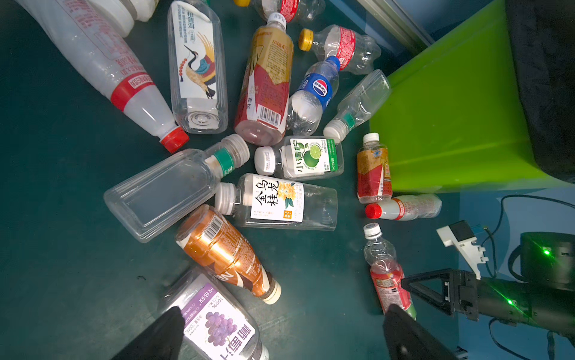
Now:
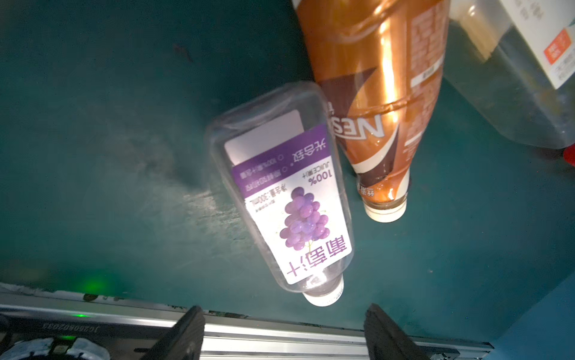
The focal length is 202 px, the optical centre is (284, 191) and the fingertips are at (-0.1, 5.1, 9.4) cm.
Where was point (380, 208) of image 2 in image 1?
[265, 297]
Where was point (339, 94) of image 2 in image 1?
[212, 268]
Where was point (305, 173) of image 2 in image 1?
[209, 304]
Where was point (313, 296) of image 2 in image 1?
out of view
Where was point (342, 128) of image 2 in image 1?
[219, 277]
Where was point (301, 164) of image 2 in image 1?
[205, 302]
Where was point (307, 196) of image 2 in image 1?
[215, 314]
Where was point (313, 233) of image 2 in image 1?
[227, 331]
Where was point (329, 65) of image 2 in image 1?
[203, 262]
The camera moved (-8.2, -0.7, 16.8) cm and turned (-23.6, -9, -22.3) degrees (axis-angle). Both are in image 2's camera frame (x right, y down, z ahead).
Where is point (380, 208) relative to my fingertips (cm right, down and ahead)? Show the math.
Same point in image 1: (265, 297)
Lens distortion: small
Corrected for the turn = (265, 297) rotated by (23.6, 9, 22.3) degrees = (278, 199)
Parallax in x = 278 − 380 = -102 px
Pixels from centre = 278 − 284 = -6 px
Depth = (focal length × move right − pixels from centre × move ahead) / parallax = (202 × (-8.2) − (-6) × 16.8) / (-102) = (-1656.4 − (-100.8)) / (-102) = -1555.6 / (-102) = 15.3 cm
Right of the camera = (x − centre x) × depth / focal length = (380 − 284) × 15.3 / 202 = 7.3 cm
Down from the camera = (y − centre y) × depth / focal length = (208 − 191) × 15.3 / 202 = 1.3 cm
Offset = (right, down, depth) − fingertips = (7.3, 1.3, 15.3) − (-0.1, 5.1, 9.4) = (7.4, -3.8, 5.9) cm
Between the fingers? no
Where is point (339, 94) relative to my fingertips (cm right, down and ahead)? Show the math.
Same point in image 1: (212, 268)
Lens distortion: small
Corrected for the turn = (212, 268) rotated by (23.6, 9, 22.3) degrees = (242, 158)
Parallax in x = 242 − 339 = -97 px
Pixels from centre = 242 − 284 = -42 px
Depth = (focal length × move right − pixels from centre × move ahead) / parallax = (202 × (-8.2) − (-42) × 16.8) / (-97) = (-1656.4 − (-705.6)) / (-97) = -950.8 / (-97) = 9.8 cm
Right of the camera ≈ 2.7 cm
Down from the camera ≈ -4.4 cm
Offset = (right, down, depth) − fingertips = (2.7, -4.4, 9.8) − (-0.1, 5.1, 9.4) = (2.8, -9.5, 0.4) cm
Between the fingers? no
